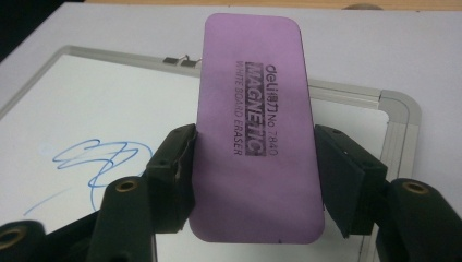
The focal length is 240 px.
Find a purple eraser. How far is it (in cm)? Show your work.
Position in the image: (255, 177)
Edge pixels: (197, 128), (312, 128)
Apparent span = 312 − 197 = 115 px
True span ≈ 4.5 cm
Depth = focal length × true span ÷ apparent span = 240 × 4.5 ÷ 115 = 9.4 cm
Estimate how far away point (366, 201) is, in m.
0.069
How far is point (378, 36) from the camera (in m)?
0.211
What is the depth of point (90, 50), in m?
0.328
